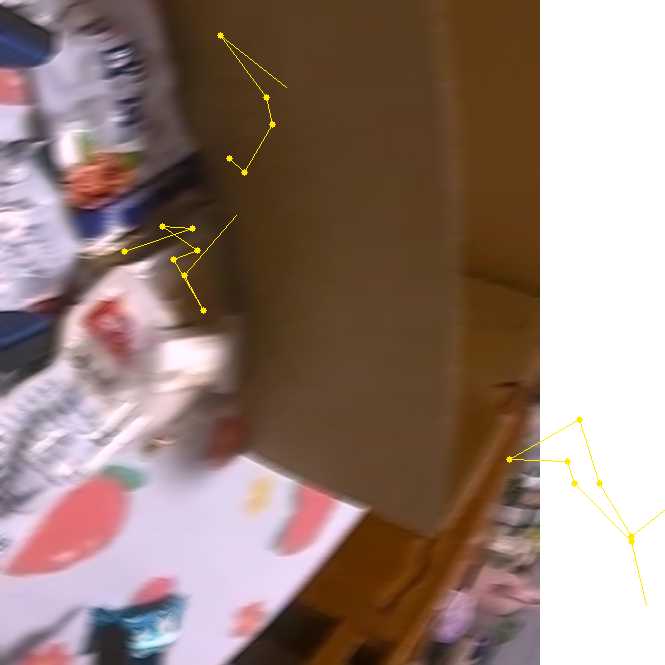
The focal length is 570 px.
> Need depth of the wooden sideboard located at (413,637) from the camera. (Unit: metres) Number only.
1.153
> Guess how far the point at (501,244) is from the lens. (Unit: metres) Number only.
0.401
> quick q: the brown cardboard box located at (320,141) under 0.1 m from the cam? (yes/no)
No
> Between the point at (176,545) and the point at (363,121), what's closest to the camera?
point at (363,121)
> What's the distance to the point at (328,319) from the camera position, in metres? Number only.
0.223
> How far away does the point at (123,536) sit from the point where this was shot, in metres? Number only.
0.264
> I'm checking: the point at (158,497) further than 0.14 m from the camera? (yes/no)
Yes
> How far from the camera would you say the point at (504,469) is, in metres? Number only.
1.508
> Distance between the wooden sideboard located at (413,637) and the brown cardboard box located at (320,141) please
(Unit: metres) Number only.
1.291
